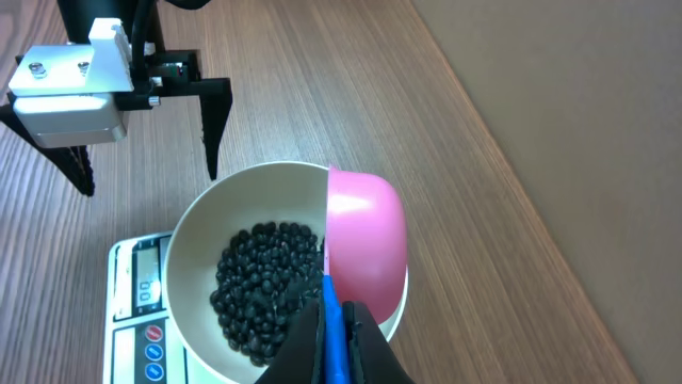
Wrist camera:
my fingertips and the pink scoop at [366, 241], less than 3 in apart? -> Yes.
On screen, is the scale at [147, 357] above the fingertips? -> No.
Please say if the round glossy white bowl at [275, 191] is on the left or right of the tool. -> left
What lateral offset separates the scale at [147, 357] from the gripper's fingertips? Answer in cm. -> left by 14.9
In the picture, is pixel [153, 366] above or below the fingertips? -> Below.
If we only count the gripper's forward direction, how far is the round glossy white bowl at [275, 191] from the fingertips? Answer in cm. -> 20.0
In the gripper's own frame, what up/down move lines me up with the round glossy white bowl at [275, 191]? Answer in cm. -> down by 5.3
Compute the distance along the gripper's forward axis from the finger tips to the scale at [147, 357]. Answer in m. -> 0.117
